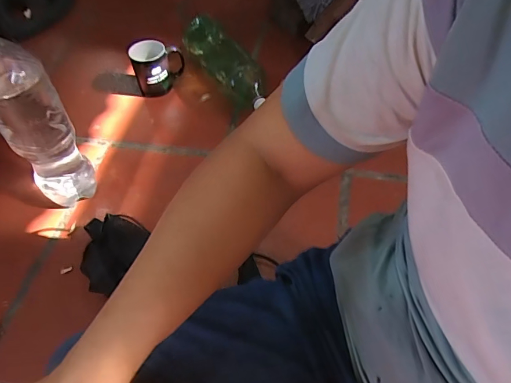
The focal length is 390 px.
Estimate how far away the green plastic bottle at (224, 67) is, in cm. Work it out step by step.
Edges: (188, 24), (264, 100)
True span: about 24.7 cm
Span in the image = sqrt((264 - 188)^2 + (100 - 24)^2) = 107 px
Depth = focal length * true span / span in the image = 390 * 24.7 / 107 = 90.0 cm
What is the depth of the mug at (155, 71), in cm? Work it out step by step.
Edges: (154, 39), (154, 97)
True span: about 13.3 cm
Span in the image = 97 - 39 = 58 px
Depth = focal length * true span / span in the image = 390 * 13.3 / 58 = 89.4 cm
